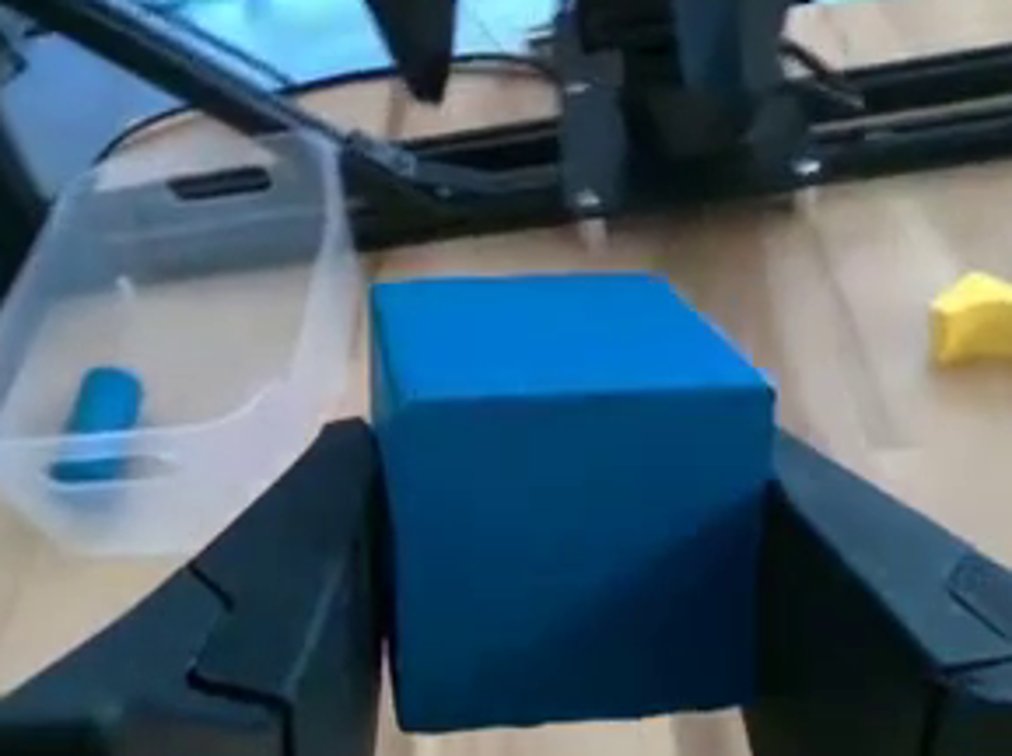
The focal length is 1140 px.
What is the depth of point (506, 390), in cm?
8.6
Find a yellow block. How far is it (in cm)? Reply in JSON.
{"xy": [996, 320], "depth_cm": 45.2}
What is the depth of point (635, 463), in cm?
8.7
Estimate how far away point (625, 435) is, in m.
0.086
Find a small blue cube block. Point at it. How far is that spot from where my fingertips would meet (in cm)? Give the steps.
Where the fingertips would meet: at (550, 466), depth ≈ 10.9 cm
Small blue cube block: at (569, 404), depth ≈ 8.5 cm
Ahead = object depth - fingertip depth = 8.5 - 10.9 = -2.4 cm
Right of the fingertips ≈ -0.1 cm
Down from the fingertips ≈ -0.9 cm
Straight-line distance = sqrt(ahead^2 + right^2 + down^2) = sqrt((-2.4)^2 + (-0.1)^2 + (-0.9)^2) = 2.6 cm
